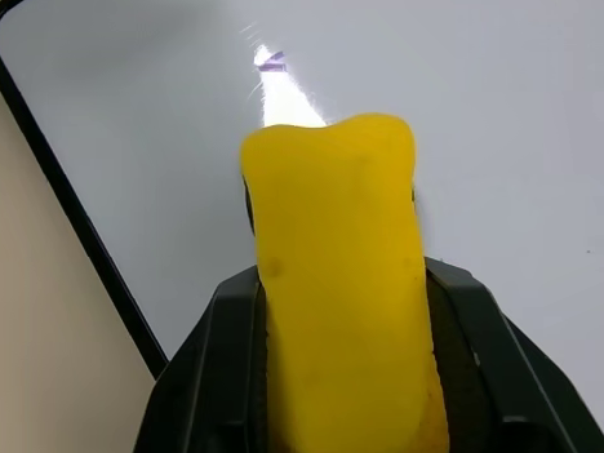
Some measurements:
how far away is pixel <196, 355> from pixel <354, 211>
(Unit: mm) -> 38
What's the distance between pixel <223, 347> and pixel <306, 150> (mm)? -> 41
How far is pixel <106, 199> from where the picture was taken (mm)? -> 116
At what distance from the camera does pixel <306, 150> appear (mm)? -> 95
